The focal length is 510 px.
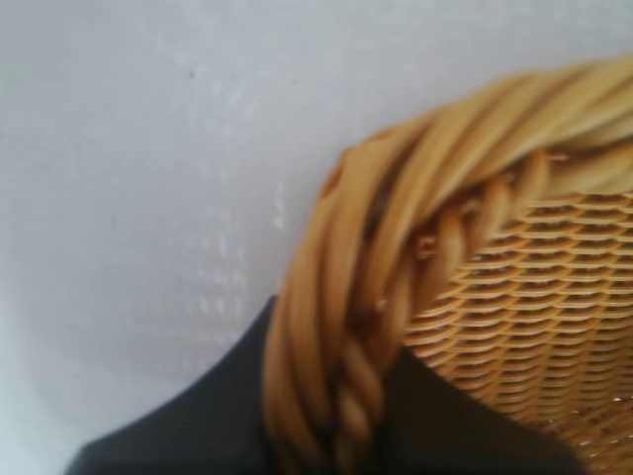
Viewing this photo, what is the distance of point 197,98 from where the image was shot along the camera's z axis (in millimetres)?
144

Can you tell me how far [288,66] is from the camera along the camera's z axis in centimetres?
14.9

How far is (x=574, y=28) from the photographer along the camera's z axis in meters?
0.158

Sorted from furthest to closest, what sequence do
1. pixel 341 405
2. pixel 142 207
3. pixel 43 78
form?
pixel 142 207 → pixel 43 78 → pixel 341 405

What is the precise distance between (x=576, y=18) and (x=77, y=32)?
5.55 inches

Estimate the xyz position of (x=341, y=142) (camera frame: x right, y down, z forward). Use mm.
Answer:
(6, -26, 162)

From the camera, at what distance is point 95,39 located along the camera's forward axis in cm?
13.1

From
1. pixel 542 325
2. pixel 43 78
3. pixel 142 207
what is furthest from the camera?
pixel 542 325

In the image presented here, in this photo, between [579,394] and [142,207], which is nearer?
[142,207]

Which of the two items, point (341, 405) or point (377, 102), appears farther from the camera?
point (377, 102)

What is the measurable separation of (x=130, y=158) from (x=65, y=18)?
38 millimetres

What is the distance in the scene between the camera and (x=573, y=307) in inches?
7.25

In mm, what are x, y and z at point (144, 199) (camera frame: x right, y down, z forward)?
(-52, -7, 150)

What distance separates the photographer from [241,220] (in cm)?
16.2

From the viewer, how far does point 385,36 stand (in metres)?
0.149

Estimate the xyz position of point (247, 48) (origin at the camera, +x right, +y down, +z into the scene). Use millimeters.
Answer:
(-21, -49, 143)

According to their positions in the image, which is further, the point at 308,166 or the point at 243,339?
the point at 308,166

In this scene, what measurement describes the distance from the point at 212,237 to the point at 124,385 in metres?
0.059

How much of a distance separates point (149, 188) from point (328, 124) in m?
0.057

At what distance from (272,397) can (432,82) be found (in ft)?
0.376

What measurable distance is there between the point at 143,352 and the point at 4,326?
0.041m

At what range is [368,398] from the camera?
78 millimetres

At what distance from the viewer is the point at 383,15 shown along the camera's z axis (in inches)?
5.78
